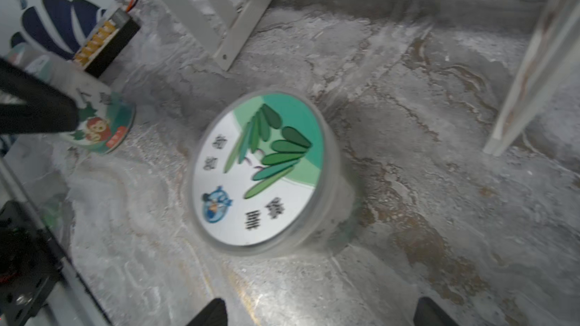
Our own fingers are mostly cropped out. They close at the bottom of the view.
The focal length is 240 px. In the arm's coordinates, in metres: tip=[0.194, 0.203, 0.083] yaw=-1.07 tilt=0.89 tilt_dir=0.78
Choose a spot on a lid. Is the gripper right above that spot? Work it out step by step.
Lid: at (257, 162)
Spot straight below the gripper: (360, 299)
Error right in the picture ≈ -0.032 m
Error up in the picture ≈ 0.062 m
Picture right, in the arm's axes = (cos(yaw), sin(yaw)) = (cos(-1.07), sin(-1.07)) = (0.480, -0.877)
Picture up, in the arm's axes = (-sin(yaw), cos(yaw)) = (0.877, 0.480)
Move = error right × picture right + error up × picture up = -0.032 × (0.480, -0.877) + 0.062 × (0.877, 0.480) = (0.039, 0.058) m
Target = tip + move = (0.194, 0.203) + (0.039, 0.058) = (0.233, 0.261) m
Distance to move = √(0.039² + 0.058²) = 0.070 m
Lined up (within 0.02 m)? 0.070 ≥ 0.02, so no
